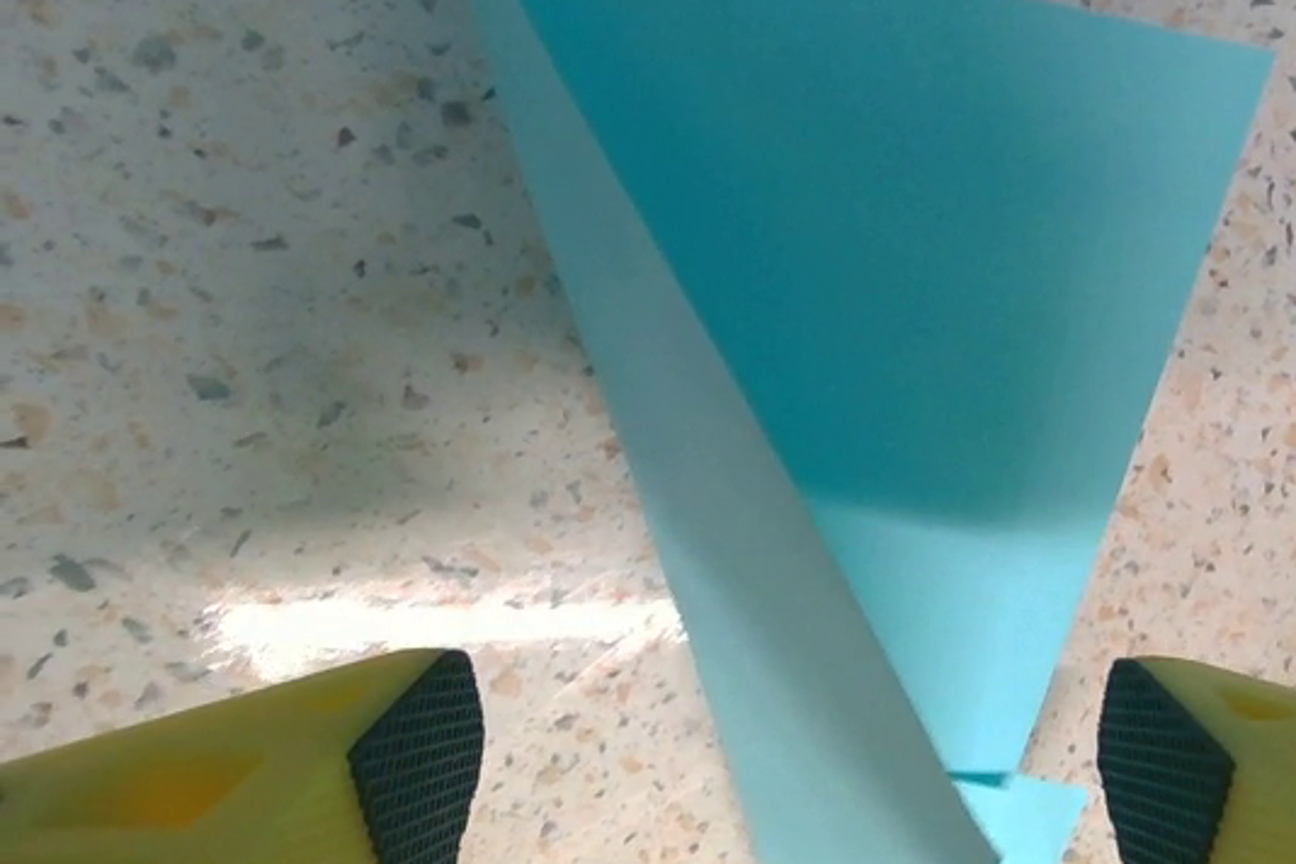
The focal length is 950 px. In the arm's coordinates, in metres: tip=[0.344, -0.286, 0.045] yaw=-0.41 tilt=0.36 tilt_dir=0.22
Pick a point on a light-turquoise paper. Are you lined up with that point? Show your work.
Light-turquoise paper: at (865, 523)
Going straight down, the gripper lands at: (731, 578)
Gap right in the image ≈ 0.015 m
Gap up in the image ≈ 0.009 m
Image right, in the arm's axes = (cos(yaw), sin(yaw)) = (cos(-0.41), sin(-0.41)) = (0.917, -0.399)
Image up, in the arm's axes = (-sin(yaw), cos(yaw)) = (0.399, 0.917)
Move = gap right * image right + gap up * image up = 0.015 * (0.917, -0.399) + 0.009 * (0.399, 0.917) = (0.017, 0.002) m
Goal = tip + move = (0.344, -0.286) + (0.017, 0.002) = (0.361, -0.284) m
Length of the move = sqrt(0.017^2 + 0.002^2) = 0.017 m
Lined up (within 0.02 m)? 0.017 < 0.02, so yes
